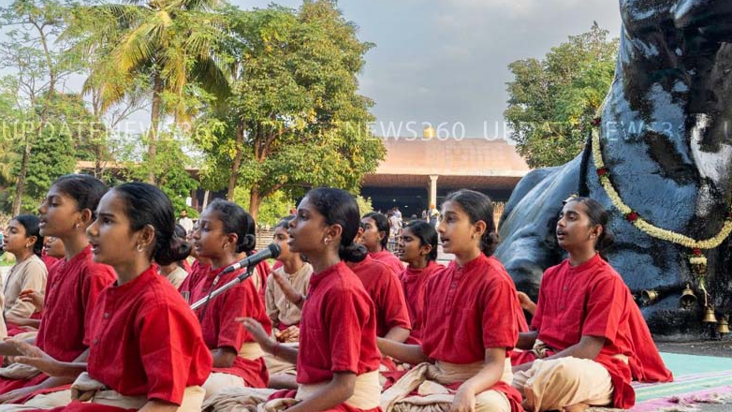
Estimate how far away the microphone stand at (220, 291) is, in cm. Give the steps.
Opposite edges: (192, 310), (248, 272)
True size across the line of sight ≈ 25.1 cm
Size in pixels = √((248 − 192)² + (310 − 272)²) = 68 px
Focal length ≈ 950 px
Depth = focal length × true size / size in pixels = 950 × 25.1 / 68 = 350.7 cm
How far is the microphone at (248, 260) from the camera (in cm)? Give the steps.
Opposite edges: (220, 274), (278, 244)
True size across the line of sight ≈ 22.4 cm
Size in pixels = √((278 − 220)² + (274 − 244)²) = 65 px
Depth = focal length × true size / size in pixels = 950 × 22.4 / 65 = 327.4 cm
